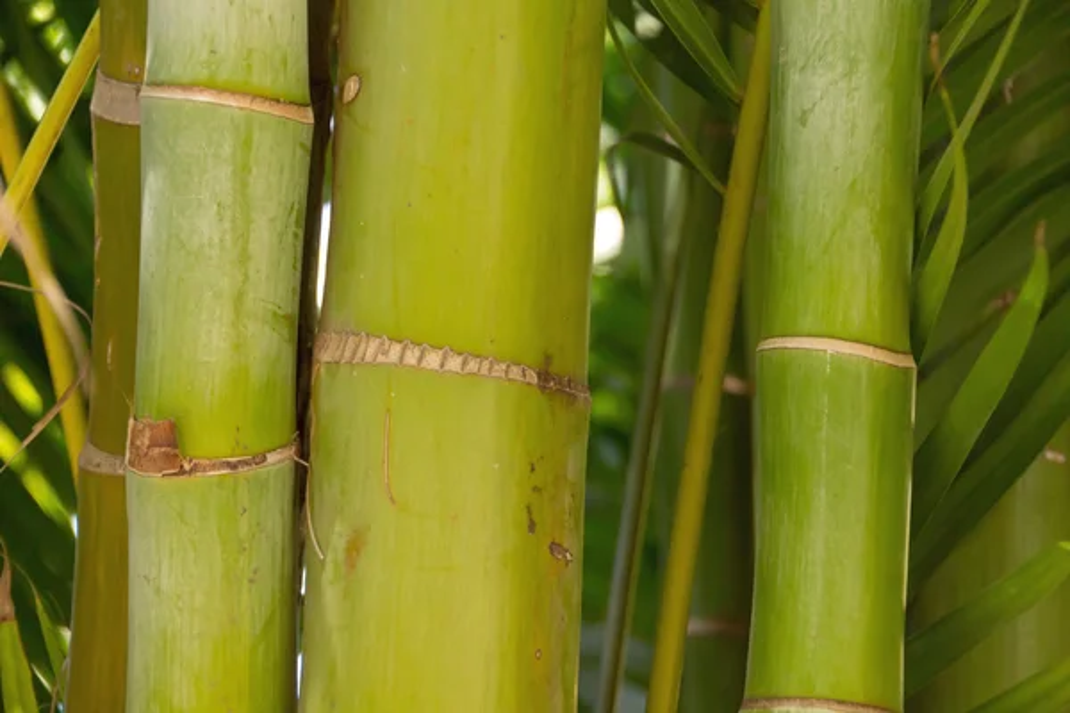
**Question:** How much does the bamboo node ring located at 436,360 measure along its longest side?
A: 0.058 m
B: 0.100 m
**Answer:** B

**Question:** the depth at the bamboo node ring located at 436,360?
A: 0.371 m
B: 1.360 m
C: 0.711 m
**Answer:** C

